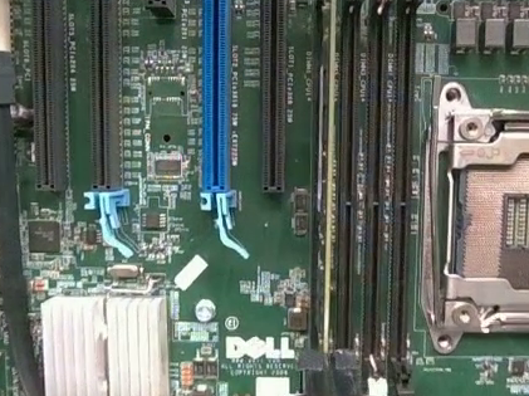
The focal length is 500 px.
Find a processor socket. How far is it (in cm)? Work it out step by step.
Pixel: (523, 196)
Endpoints: (520, 333), (525, 111)
Apparent size = sqrt((525 - 520)**2 + (333 - 111)**2) = 222 px
Actual size ~ 8.3 cm
Distance = focal length * actual size / apparent size = 500 * 8.3 / 222 = 18.7 cm
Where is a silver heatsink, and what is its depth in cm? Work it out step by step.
Pixel: (107, 356)
Endpoints: (42, 354), (167, 350)
Apparent size = sqrt((167 - 42)**2 + (354 - 350)**2) = 125 px
Actual size ~ 4.5 cm
Distance = focal length * actual size / apparent size = 500 * 4.5 / 125 = 18.0 cm
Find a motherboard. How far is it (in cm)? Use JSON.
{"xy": [316, 127], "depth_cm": 18.5}
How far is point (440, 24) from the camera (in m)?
0.183
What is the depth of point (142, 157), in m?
0.186
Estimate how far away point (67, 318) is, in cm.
18.2
